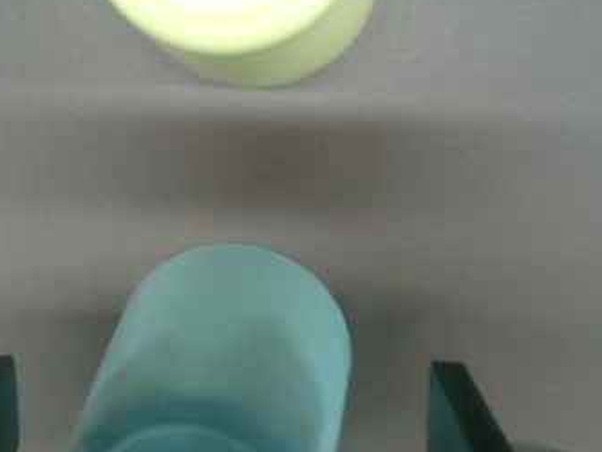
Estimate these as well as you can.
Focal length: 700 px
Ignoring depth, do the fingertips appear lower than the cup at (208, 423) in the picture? No
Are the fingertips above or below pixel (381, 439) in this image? Above
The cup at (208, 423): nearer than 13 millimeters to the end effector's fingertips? No
